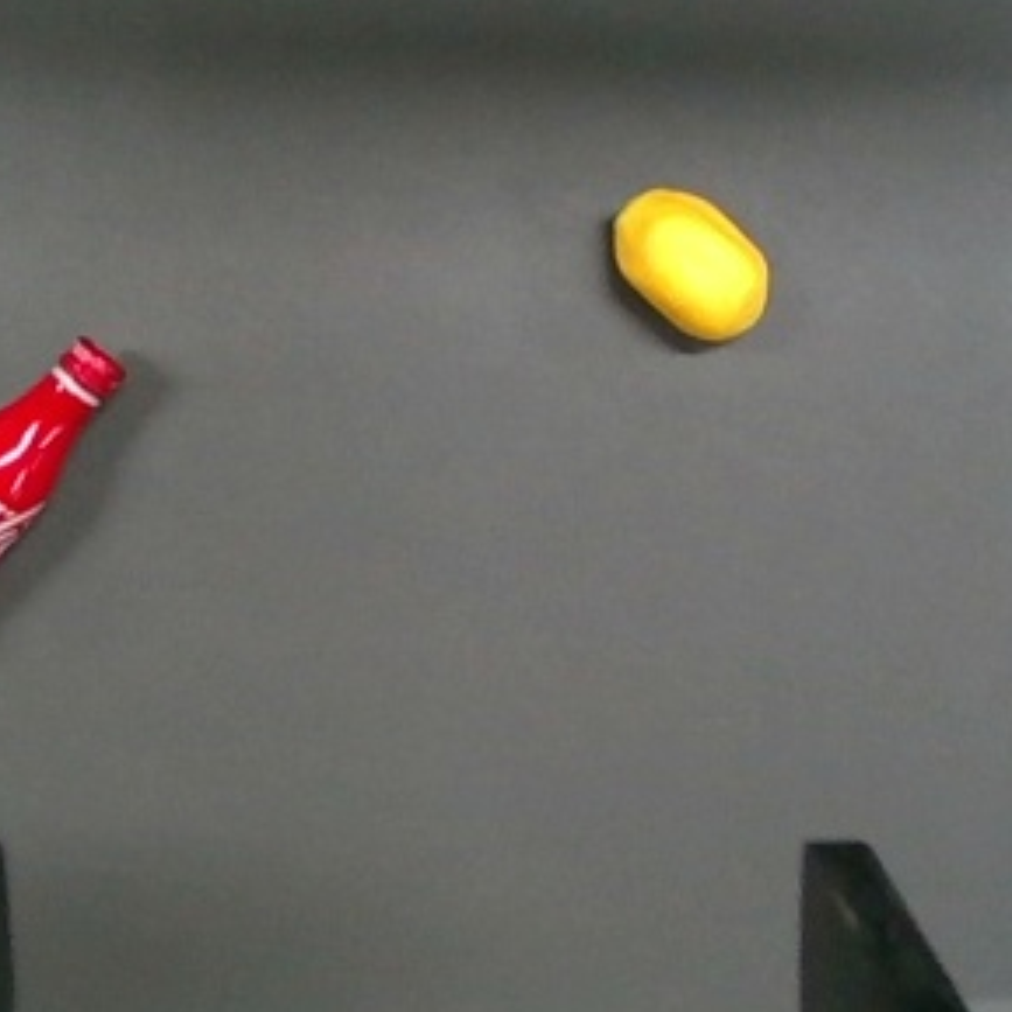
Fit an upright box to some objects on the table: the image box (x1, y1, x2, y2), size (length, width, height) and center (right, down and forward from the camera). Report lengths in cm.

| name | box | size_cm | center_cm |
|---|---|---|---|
| yellow lemon | [613, 189, 770, 343] | [7.9, 5.3, 4.9] | [8.7, -11.6, 64.4] |

